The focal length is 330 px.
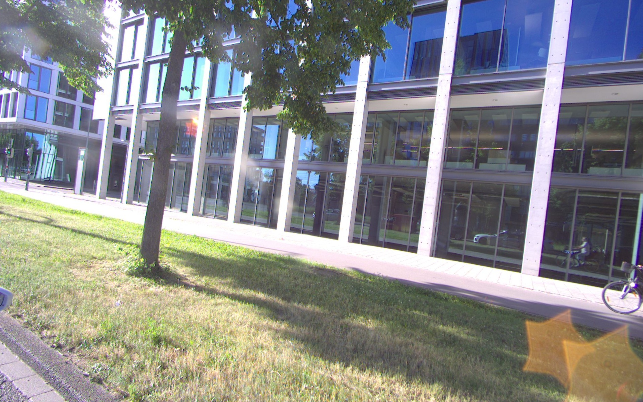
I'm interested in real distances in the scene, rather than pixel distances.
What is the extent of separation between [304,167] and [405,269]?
418 inches

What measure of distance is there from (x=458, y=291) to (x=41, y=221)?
11775mm

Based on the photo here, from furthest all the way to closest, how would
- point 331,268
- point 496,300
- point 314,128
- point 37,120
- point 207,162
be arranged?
point 37,120, point 207,162, point 331,268, point 496,300, point 314,128

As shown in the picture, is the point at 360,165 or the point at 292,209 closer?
the point at 360,165

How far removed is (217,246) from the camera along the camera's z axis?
32.8ft

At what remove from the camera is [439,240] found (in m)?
16.7

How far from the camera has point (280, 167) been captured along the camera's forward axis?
2007cm

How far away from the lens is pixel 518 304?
725 centimetres

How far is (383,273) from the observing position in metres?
9.00

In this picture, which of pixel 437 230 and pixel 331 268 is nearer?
pixel 331 268

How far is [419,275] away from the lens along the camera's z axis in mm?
9353

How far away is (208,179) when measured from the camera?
26.5 meters

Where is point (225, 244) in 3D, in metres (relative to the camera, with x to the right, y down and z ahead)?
(-3.24, 1.09, 10.99)

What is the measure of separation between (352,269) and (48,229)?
787 cm

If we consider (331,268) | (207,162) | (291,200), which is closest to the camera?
(331,268)

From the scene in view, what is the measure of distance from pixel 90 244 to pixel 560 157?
2716 centimetres

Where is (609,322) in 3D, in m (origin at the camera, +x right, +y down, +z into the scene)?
(5.77, 2.18, 6.67)

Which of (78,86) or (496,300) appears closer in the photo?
(496,300)

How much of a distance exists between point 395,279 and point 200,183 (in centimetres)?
1665

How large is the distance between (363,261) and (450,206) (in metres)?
7.92

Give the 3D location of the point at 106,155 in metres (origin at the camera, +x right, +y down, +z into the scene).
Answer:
(-17.99, -4.33, 27.52)

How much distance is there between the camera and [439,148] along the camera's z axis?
13.5 metres

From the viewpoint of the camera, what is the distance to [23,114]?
3850 cm
